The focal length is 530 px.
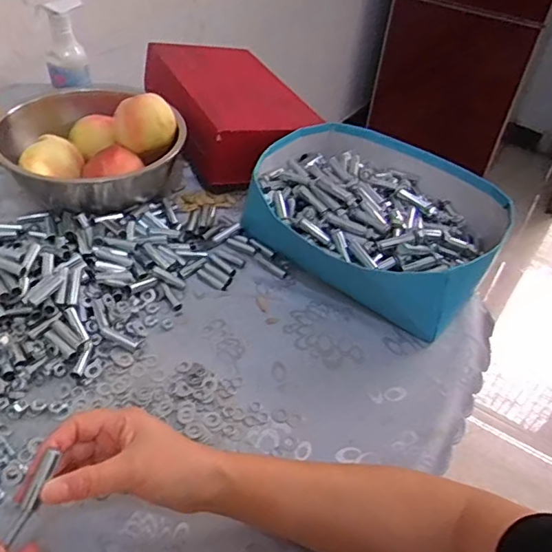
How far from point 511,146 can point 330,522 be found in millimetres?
2623

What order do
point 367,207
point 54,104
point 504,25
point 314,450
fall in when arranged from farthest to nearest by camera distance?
1. point 504,25
2. point 54,104
3. point 367,207
4. point 314,450

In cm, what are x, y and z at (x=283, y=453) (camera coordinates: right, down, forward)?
(0.7, 16.0, 47.9)

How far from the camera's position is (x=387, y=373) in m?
0.552

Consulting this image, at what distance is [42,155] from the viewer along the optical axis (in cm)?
66.0

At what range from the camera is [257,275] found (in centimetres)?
64.0

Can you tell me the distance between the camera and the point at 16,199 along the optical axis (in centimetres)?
70.1

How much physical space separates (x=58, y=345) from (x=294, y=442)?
9.68 inches

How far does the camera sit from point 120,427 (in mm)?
374

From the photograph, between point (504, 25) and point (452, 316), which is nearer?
point (452, 316)

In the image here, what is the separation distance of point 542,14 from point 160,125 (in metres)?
1.827

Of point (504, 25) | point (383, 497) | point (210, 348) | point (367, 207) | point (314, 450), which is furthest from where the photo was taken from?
point (504, 25)

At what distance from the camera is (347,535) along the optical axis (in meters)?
0.381

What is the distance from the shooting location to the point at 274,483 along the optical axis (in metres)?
0.384

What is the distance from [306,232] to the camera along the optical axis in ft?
1.939

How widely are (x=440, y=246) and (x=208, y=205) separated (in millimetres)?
309

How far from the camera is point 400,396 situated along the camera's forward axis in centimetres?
53.2

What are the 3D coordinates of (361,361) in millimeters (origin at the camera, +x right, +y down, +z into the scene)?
(90, 91, 562)

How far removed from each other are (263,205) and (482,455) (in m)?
1.039

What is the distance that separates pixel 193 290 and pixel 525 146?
99.32 inches

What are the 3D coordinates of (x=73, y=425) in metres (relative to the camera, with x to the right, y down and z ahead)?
(-0.141, 0.103, 0.369)

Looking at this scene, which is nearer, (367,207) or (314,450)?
(314,450)

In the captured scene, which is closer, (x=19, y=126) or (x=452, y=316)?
(x=452, y=316)
